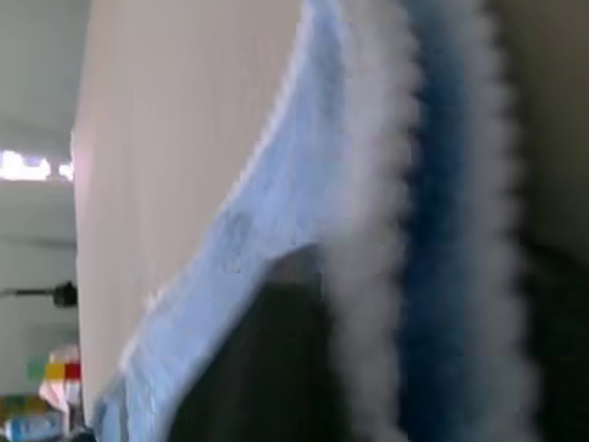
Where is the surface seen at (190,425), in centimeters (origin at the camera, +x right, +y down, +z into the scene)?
(-1.0, 1.9, 6.5)

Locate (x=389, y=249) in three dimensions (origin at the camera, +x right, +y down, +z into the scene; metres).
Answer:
(0.011, 0.003, 0.075)

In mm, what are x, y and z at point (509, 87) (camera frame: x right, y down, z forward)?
(29, -18, 91)

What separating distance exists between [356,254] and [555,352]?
0.02 m

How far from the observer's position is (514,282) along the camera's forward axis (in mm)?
72

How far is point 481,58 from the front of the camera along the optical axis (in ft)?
0.28

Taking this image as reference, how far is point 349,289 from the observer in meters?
0.07

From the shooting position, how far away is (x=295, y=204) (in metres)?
0.15

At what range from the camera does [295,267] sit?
7.8cm

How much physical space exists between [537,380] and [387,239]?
0.84 inches

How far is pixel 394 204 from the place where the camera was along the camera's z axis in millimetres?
77

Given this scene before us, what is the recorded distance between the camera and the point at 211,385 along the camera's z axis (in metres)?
0.07

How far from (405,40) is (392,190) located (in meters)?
0.02

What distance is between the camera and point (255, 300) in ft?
0.24

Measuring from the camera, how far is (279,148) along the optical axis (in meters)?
0.15

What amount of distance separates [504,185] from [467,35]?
0.072ft
